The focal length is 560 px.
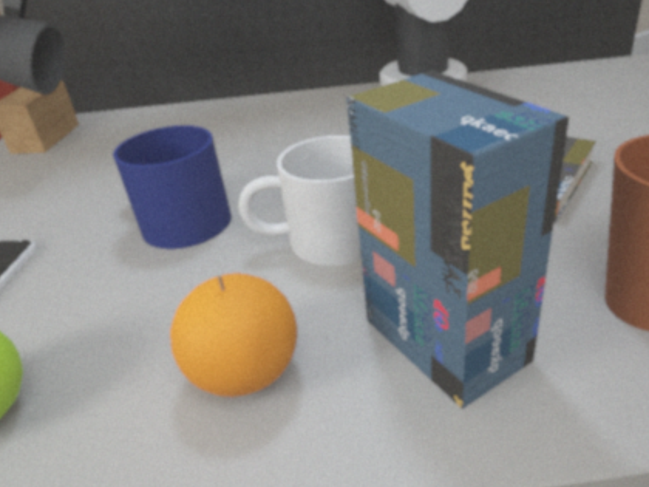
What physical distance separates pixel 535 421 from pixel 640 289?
0.371 ft

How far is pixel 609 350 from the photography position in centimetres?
35.2

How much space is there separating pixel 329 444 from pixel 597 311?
210mm

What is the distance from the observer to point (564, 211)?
49.1cm

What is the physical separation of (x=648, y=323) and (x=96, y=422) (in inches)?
14.18

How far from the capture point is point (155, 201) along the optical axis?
48.3 cm

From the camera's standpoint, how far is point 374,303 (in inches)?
14.94

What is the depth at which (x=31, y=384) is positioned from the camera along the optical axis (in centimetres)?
39.3

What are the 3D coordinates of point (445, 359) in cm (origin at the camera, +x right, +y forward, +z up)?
(7.1, 32.3, -6.8)

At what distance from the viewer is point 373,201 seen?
32.7 cm

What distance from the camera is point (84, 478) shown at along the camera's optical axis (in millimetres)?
326

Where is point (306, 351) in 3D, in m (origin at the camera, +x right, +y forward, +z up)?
(-0.012, 0.386, -0.074)

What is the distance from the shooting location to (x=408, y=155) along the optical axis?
0.277 meters

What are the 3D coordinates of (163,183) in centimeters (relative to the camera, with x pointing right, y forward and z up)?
(-13.2, 47.3, 5.0)

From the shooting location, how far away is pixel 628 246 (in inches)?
13.28

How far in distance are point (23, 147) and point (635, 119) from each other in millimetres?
739
